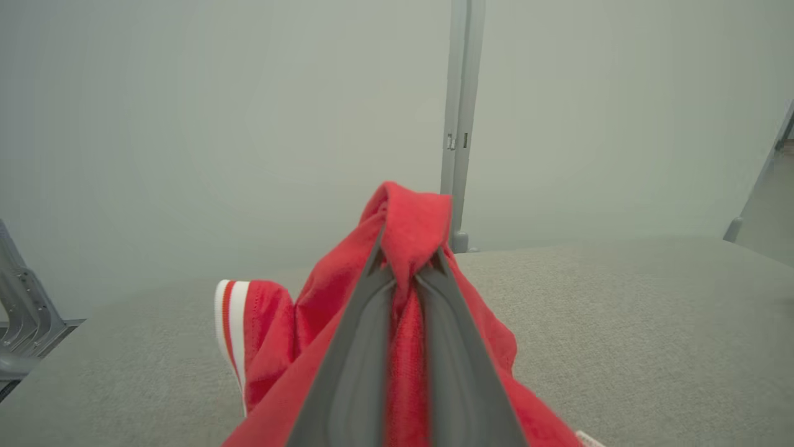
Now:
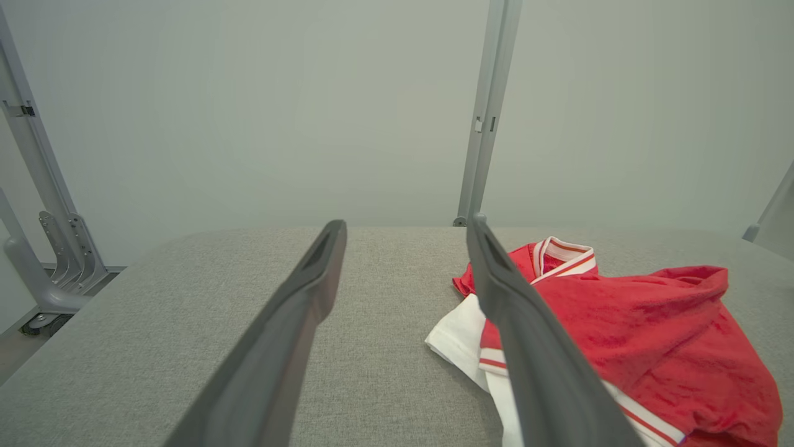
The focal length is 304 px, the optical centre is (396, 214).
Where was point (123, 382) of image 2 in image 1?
out of view
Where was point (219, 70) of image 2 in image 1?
[167, 105]
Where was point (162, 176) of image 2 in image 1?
[115, 221]
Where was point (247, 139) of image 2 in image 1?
[205, 175]
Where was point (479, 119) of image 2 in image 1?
[451, 136]
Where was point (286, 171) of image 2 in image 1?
[251, 205]
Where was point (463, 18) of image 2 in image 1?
[424, 35]
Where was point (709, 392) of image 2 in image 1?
out of view
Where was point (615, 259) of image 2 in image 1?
[602, 284]
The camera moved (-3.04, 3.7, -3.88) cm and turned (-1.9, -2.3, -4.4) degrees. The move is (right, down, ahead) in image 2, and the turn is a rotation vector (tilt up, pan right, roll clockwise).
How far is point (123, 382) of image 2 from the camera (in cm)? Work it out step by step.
In image 1: out of view, so can't triangulate
Depth ≈ 23.5 cm
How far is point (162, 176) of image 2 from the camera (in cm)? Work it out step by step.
In image 1: (115, 221)
Lens distortion: too large to triangulate
Depth ≈ 69.5 cm
